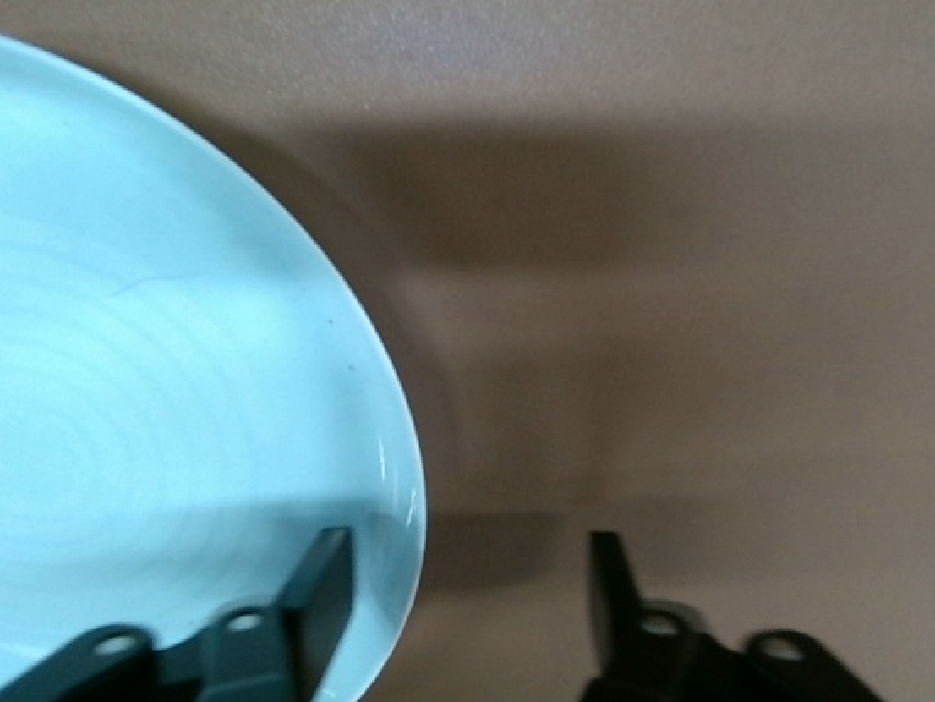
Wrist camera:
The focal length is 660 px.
Q: fingertip offset to the plate @ [144, 428] in gripper frame?
Answer:
Left: 2.9 in; up: 1.5 in; back: 0.5 in
